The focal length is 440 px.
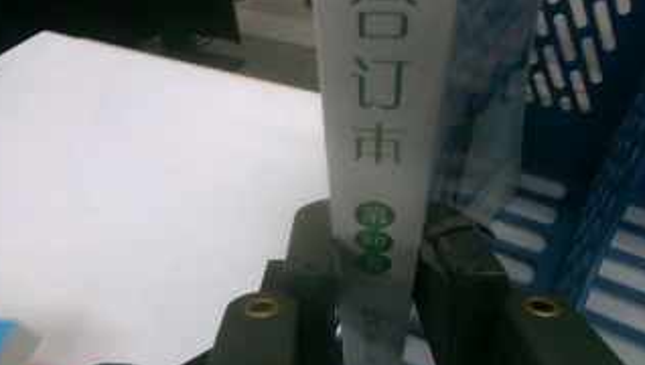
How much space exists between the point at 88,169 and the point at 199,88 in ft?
0.408

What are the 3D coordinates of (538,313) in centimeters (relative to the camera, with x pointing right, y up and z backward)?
(3.4, -2.1, -6.7)

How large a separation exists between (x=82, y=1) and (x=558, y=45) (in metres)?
1.501

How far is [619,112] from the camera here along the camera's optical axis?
24.4cm

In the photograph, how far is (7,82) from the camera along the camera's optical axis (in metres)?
0.460

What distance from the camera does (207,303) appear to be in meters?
0.254

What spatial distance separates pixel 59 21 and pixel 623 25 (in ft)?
4.887

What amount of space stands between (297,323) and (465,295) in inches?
1.13

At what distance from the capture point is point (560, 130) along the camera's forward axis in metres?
0.273

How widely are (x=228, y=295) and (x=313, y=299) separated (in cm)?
19.4

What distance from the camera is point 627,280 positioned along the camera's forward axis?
23.2 centimetres

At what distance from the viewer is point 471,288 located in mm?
72

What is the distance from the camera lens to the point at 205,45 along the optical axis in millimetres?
1785

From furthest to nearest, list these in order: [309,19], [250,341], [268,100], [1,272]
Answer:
[309,19]
[268,100]
[1,272]
[250,341]

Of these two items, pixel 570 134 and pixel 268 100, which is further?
pixel 268 100

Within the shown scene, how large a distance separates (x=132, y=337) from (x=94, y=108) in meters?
0.250

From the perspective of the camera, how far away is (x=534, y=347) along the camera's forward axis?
0.195ft

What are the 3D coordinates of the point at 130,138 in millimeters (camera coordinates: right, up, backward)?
(-160, 36, -373)

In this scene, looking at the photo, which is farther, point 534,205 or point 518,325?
point 534,205

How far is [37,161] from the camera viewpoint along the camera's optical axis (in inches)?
14.37

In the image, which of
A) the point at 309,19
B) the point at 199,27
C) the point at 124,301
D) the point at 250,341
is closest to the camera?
the point at 250,341

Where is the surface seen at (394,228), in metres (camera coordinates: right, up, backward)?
(0.013, -0.008, -0.078)

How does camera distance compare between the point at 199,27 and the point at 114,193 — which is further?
the point at 199,27
